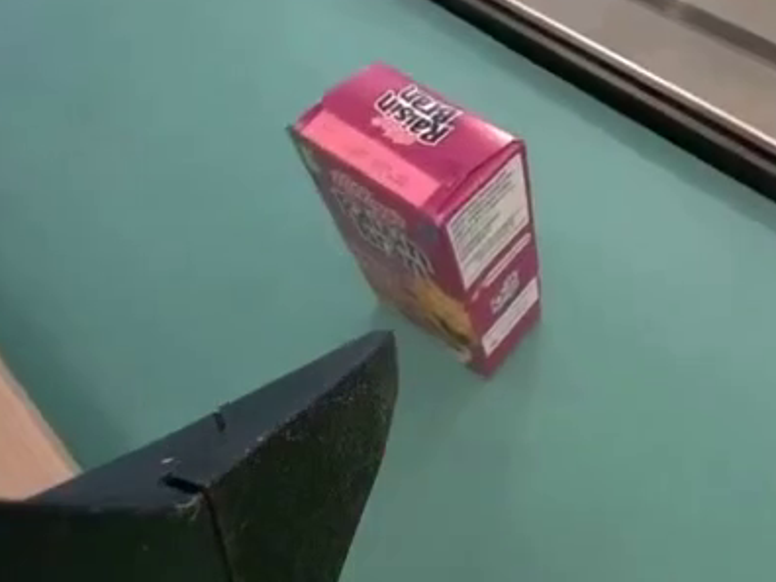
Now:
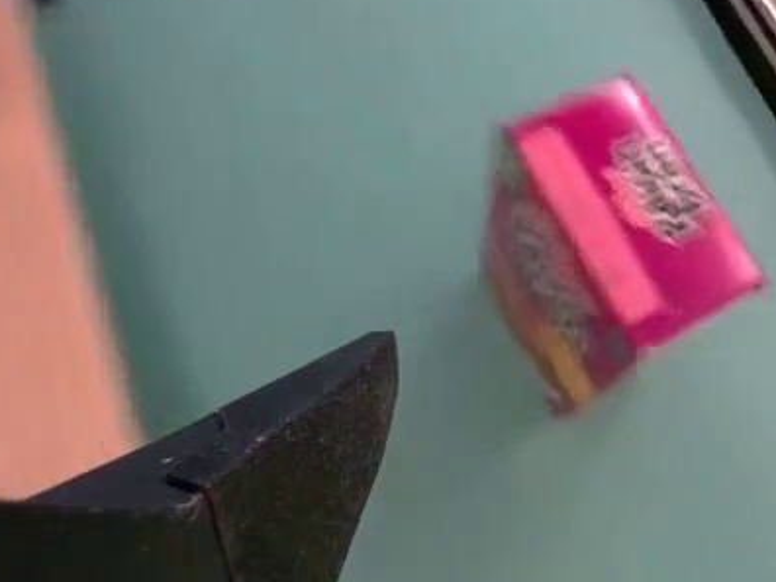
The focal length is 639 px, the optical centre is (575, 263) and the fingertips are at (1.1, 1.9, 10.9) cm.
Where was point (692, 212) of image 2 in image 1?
[449, 121]
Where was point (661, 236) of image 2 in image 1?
[427, 142]
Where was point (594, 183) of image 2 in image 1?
[366, 131]
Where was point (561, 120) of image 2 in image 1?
[328, 105]
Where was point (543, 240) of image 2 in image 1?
[357, 196]
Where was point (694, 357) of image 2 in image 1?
[581, 281]
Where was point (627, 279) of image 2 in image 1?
[412, 179]
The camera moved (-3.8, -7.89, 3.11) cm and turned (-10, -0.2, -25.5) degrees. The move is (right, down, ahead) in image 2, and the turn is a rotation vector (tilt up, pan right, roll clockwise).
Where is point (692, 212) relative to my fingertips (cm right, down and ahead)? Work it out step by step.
Same point in image 1: (449, 121)
Lens distortion: small
Corrected for the turn = (449, 121) rotated by (10, 0.2, 25.5) degrees = (547, -42)
Disparity in y = -42 − 212 = -254 px
Pixels from centre = -42 − 263 = -305 px
Depth = (focal length × move down − pixels from centre × move ahead) / disparity = (639 × (-7.89) − (-305) × 3.11) / (-254) = (-5041.71 − (-948.55)) / (-254) = -4093.16 / (-254) = 16.1 cm
Right of the camera = (x − centre x) × depth / focal length = (692 − 575) × 16.1 / 639 = 2.9 cm
Down from the camera = (y − centre y) × depth / focal length = (212 − 263) × 16.1 / 639 = -1.3 cm
From the fingertips = (right, down, depth) − fingertips = (2.9, -1.3, 16.1) − (1.1, 1.9, 10.9) = (1.8, -3.2, 5.2) cm
Is that point where the fingertips would close? no
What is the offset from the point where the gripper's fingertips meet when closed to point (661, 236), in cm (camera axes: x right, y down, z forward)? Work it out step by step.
Same point in image 1: (427, 142)
Lens distortion: small
Corrected for the turn = (427, 142) rotated by (10, 0.2, 25.5) degrees = (516, -31)
Disparity in y = -31 − 236 = -267 px
Pixels from centre = -31 − 263 = -294 px
Depth = (focal length × move down − pixels from centre × move ahead) / disparity = (639 × (-7.89) − (-294) × 3.11) / (-267) = (-5041.71 − (-914.34)) / (-267) = -4127.37 / (-267) = 15.5 cm
Right of the camera = (x − centre x) × depth / focal length = (661 − 575) × 15.5 / 639 = 2.1 cm
Down from the camera = (y − centre y) × depth / focal length = (236 − 263) × 15.5 / 639 = -0.7 cm
From the fingertips = (right, down, depth) − fingertips = (2.1, -0.7, 15.5) − (1.1, 1.9, 10.9) = (1.0, -2.6, 4.6) cm
Is that point where the fingertips would close? no
